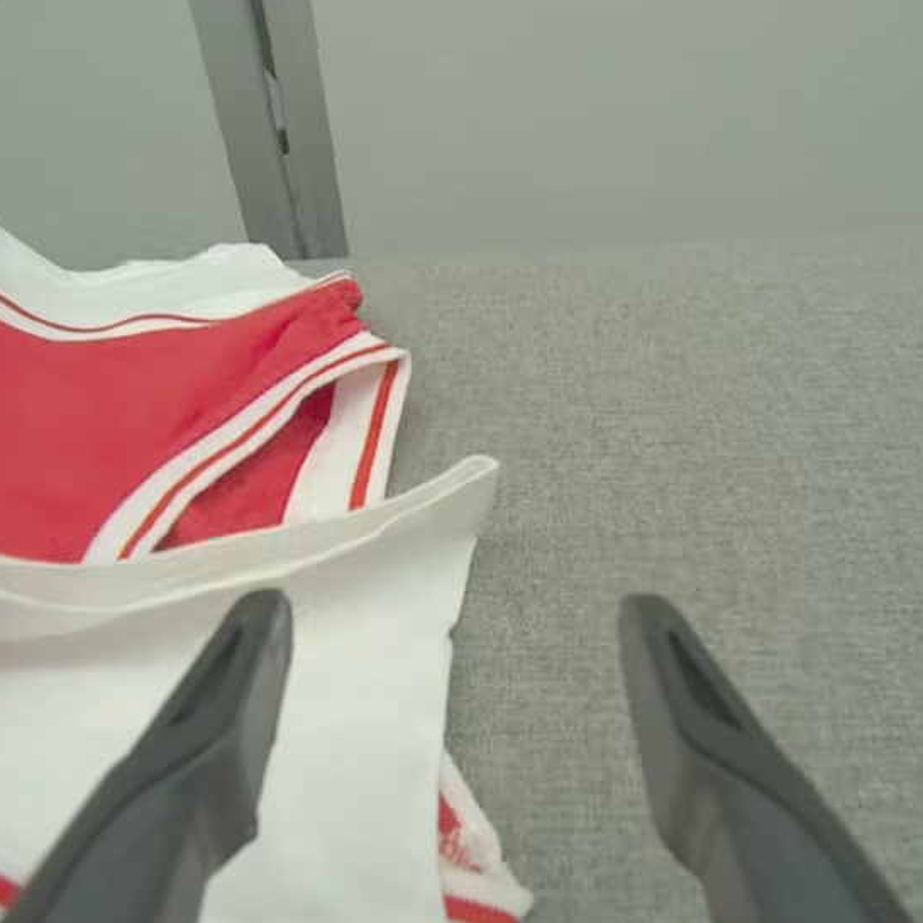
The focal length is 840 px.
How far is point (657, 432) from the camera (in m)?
0.215
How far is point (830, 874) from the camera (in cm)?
7.0
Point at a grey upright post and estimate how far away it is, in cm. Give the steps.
Location: (253, 95)
Endpoints: (214, 106), (323, 89)
Size in the image = √((323 - 214)² + (106 - 89)²) = 110 px
Real size ≈ 7.8 cm
Distance = focal length × real size / size in the image = 840 × 7.8 / 110 = 59.6 cm
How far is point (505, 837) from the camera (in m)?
0.137
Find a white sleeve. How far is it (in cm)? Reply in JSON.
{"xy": [104, 686], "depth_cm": 14.9}
